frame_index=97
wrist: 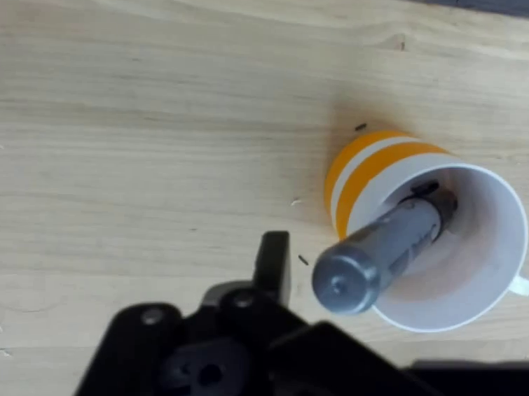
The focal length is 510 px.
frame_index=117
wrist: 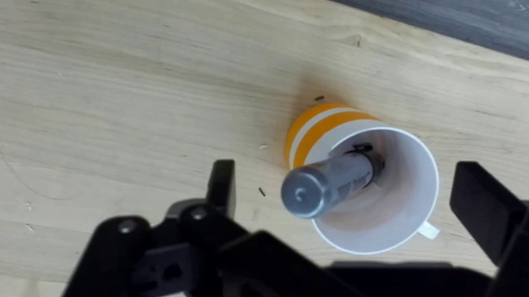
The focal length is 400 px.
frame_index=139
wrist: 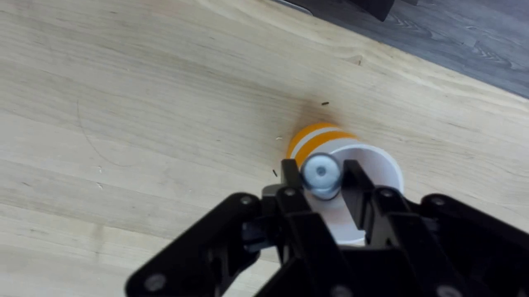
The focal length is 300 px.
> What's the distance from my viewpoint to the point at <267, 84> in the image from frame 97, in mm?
252
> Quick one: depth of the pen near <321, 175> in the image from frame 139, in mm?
151
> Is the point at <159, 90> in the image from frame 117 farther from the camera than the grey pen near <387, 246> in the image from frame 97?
Yep
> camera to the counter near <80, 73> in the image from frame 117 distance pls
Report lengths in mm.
253
